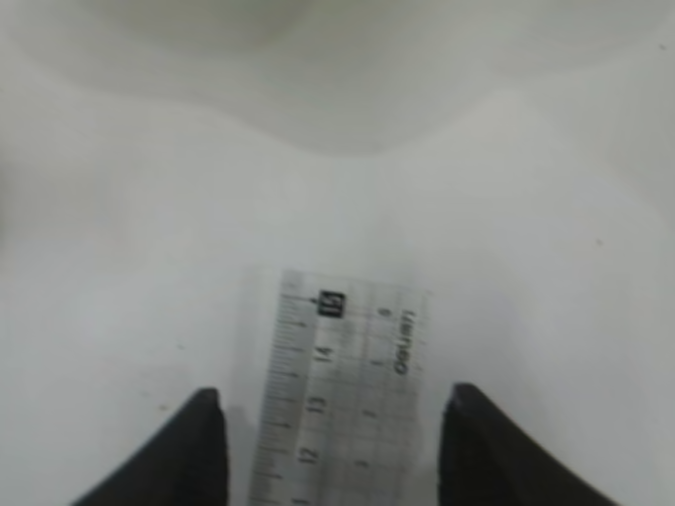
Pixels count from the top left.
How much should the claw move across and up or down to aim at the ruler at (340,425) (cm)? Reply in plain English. 0.2 cm right and 1.0 cm down in the gripper's own frame.
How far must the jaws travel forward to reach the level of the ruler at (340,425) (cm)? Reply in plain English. About 0.6 cm along the axis.
